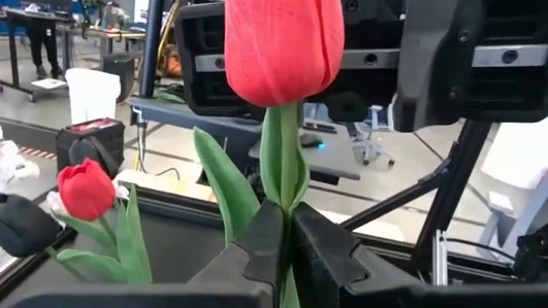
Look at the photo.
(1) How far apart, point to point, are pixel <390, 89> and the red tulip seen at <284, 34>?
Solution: Approx. 11.1 centimeters.
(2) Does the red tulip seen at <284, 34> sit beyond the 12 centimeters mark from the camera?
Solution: No.
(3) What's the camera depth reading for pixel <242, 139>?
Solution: Approx. 106.4 centimeters.
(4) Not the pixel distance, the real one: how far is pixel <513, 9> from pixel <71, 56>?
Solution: Approx. 532.5 centimeters.
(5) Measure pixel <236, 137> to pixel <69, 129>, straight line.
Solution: Approx. 181.0 centimeters.
